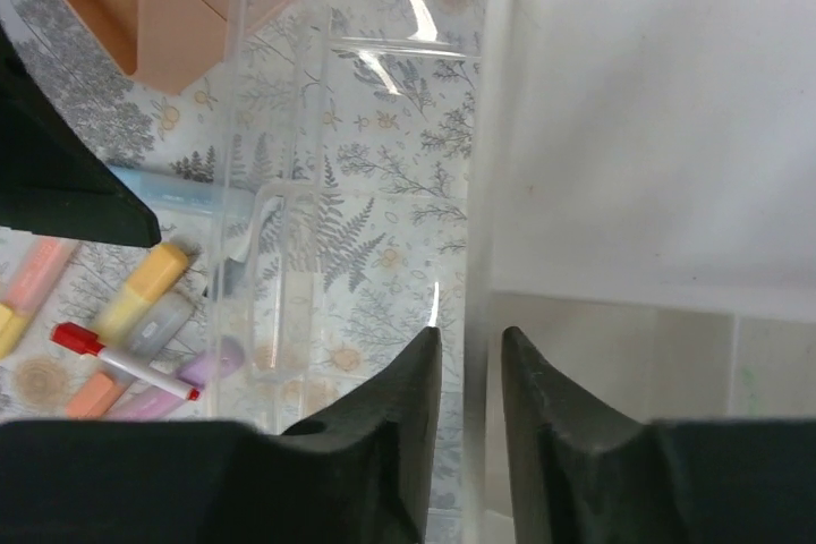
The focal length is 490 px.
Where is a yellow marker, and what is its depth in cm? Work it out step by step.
Location: (152, 278)
Endpoints: (100, 339), (178, 249)
Span in pixels = √((178 − 100)² + (339 − 249)²) = 119 px
True span ≈ 8.7 cm
Distance = focal length × true span / span in pixels = 490 × 8.7 / 119 = 35.8 cm
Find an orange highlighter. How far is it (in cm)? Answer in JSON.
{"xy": [16, 308], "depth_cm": 34.0}
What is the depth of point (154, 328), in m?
0.346
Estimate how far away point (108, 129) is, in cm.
34.3
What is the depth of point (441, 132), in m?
0.346
